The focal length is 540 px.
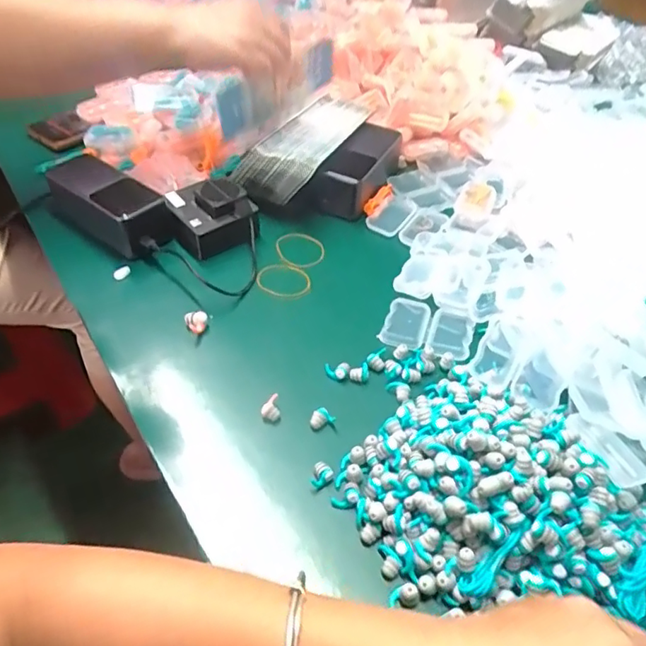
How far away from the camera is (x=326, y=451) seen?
394mm

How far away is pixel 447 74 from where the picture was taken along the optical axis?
0.699 metres

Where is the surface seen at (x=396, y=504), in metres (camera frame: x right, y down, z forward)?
(0.046, 0.114, 0.340)

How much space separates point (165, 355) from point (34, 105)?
336 millimetres

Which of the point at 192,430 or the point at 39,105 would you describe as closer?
the point at 192,430

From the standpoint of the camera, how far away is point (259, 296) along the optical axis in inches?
19.61

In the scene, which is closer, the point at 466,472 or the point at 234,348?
the point at 466,472

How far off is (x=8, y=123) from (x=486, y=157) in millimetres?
594

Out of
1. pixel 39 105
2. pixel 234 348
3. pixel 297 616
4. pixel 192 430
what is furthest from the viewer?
pixel 39 105

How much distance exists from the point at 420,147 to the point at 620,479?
43.7 centimetres

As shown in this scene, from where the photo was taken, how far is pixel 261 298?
0.496m

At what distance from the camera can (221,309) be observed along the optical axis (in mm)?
481

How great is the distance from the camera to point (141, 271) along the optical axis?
1.677 ft

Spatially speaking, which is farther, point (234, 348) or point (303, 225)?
point (303, 225)

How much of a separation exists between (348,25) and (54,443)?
969 millimetres

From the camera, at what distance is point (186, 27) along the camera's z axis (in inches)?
18.51

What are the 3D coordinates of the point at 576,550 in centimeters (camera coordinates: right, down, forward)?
(14.7, 13.2, 31.4)

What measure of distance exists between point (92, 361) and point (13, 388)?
2.267 feet

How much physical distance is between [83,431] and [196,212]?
77.9 centimetres

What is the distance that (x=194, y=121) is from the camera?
606 mm

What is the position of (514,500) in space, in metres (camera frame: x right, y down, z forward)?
(0.115, 0.106, 0.325)

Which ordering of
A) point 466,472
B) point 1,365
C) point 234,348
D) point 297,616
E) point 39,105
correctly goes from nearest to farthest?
1. point 297,616
2. point 466,472
3. point 234,348
4. point 39,105
5. point 1,365

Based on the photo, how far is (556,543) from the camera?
0.314 m
